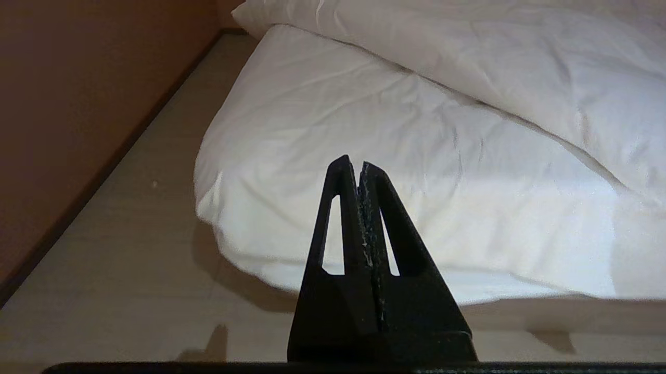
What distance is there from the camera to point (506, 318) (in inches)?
31.98

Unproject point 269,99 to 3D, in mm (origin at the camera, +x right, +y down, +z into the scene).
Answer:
(-111, -153, 586)

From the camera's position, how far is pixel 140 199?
1187 millimetres

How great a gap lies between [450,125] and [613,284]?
381mm

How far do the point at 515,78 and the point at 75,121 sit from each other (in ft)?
4.32

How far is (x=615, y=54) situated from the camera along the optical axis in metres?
0.55

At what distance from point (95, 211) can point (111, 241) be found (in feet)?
0.57

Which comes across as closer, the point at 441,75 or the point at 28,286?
the point at 441,75

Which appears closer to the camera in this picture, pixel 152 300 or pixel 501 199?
pixel 501 199

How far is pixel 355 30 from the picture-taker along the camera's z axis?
686 millimetres

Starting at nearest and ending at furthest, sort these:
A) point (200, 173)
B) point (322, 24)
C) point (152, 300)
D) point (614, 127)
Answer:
point (614, 127) → point (200, 173) → point (322, 24) → point (152, 300)

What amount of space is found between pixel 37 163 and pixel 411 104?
1.12 meters

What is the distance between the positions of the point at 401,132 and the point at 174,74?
1.64 metres

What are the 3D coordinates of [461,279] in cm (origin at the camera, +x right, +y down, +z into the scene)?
(22.0, 15.8, 58.0)

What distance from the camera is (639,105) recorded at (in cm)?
42.1

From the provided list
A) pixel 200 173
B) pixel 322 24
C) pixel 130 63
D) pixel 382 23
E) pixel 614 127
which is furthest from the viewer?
pixel 130 63

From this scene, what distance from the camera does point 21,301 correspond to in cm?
92.6

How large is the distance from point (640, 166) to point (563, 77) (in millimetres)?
149

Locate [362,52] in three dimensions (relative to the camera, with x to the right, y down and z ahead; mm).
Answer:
(63, -292, 726)

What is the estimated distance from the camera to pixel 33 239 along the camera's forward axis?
100.3cm

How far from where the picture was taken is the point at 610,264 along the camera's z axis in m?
0.53

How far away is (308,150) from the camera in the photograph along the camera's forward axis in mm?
508

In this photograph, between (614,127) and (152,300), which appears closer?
(614,127)
